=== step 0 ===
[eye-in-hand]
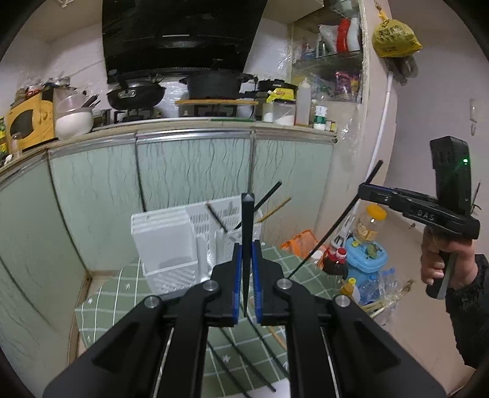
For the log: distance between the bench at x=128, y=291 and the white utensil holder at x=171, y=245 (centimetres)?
19.9 cm.

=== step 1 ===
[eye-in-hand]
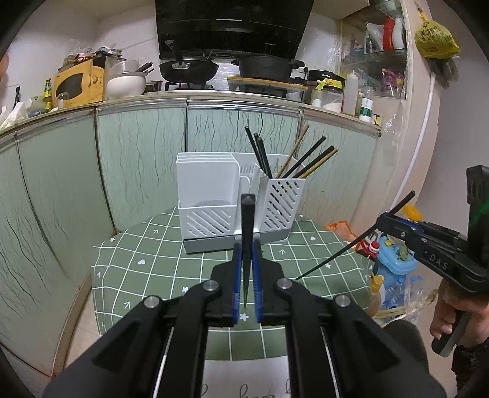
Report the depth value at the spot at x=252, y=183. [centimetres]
33.8 cm.

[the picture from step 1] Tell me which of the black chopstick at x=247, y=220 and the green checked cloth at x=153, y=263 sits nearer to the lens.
The black chopstick.

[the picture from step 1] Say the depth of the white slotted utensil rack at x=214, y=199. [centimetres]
33.9 cm.

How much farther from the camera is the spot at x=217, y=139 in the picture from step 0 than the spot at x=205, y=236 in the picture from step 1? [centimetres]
31.8 cm.

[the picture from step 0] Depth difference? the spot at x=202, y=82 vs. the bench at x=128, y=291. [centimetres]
40.9 cm.

